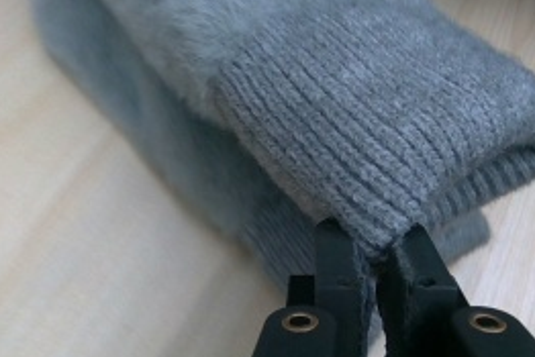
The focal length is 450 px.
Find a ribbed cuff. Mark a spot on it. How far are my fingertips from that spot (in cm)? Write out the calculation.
Where the fingertips would meet: at (364, 254), depth: about 11.4 cm
Ribbed cuff: at (384, 111), depth: about 10.7 cm
Forward = object depth - fingertip depth = 10.7 - 11.4 = -0.7 cm
Right of the fingertips: about 0.4 cm
Down from the fingertips: about -3.5 cm
Distance = sqrt(forward^2 + right^2 + down^2) = sqrt((-0.7)^2 + 0.4^2 + (-3.5)^2) = 3.6 cm
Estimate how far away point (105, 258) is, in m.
0.167
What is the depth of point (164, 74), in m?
0.169
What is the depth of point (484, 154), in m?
0.104
